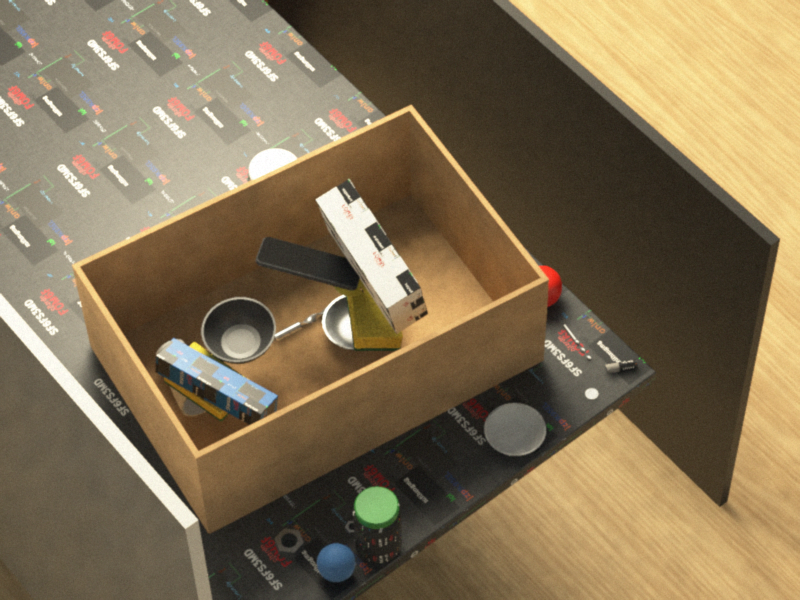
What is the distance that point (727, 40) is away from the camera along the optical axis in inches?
191.20

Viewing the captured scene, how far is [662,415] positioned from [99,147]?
3.732 ft

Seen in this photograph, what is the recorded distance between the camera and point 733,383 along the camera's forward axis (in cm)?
389.4

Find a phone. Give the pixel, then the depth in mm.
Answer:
(307, 263), 3526 mm

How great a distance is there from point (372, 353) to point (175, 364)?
342 millimetres

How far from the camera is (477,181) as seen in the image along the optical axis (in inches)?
168.77

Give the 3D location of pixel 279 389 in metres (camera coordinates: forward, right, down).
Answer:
(3.591, -0.189, 0.140)

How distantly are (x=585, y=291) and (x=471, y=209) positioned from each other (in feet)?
2.11

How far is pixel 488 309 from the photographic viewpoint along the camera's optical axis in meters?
3.41

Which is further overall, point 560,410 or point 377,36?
point 377,36

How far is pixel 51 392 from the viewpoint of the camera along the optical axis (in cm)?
308.5

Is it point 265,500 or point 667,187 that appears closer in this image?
point 265,500

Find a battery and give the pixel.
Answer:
[621, 366]

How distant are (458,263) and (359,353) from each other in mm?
236

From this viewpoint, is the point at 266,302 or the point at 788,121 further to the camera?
the point at 788,121

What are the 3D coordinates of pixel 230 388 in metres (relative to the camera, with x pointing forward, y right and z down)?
(3.434, -0.254, 0.133)

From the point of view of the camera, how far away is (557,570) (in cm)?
413.6

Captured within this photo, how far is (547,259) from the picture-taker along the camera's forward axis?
4224 millimetres

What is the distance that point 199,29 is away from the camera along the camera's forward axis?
4030mm
